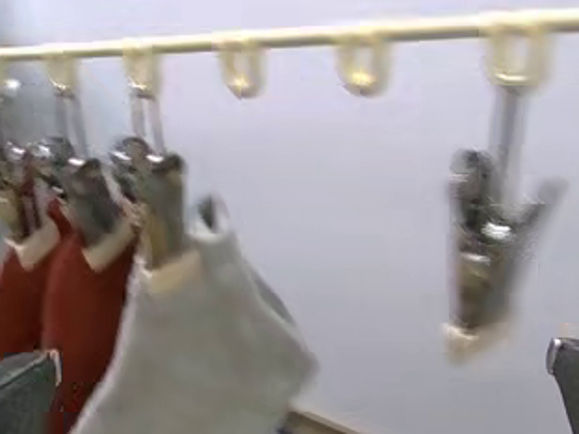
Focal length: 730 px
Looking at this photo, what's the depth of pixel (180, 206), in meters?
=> About 0.259 m
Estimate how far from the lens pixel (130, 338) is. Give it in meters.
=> About 0.273 m
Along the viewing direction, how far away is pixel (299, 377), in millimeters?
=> About 335 mm
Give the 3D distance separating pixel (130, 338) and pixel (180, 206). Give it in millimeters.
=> About 56 mm
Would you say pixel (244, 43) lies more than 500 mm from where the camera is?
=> Nope
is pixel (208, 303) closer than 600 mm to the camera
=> Yep
